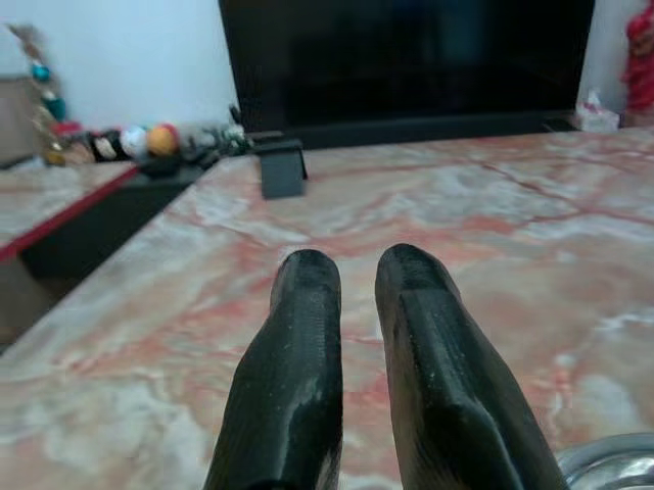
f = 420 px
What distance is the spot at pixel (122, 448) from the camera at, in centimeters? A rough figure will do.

27 centimeters

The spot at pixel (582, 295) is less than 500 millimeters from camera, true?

yes

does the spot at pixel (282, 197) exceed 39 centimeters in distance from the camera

yes

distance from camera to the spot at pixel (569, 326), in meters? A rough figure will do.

0.31 meters

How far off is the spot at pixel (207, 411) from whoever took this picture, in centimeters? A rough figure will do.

28 centimeters

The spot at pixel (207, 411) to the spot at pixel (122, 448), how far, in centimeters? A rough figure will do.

6 centimeters

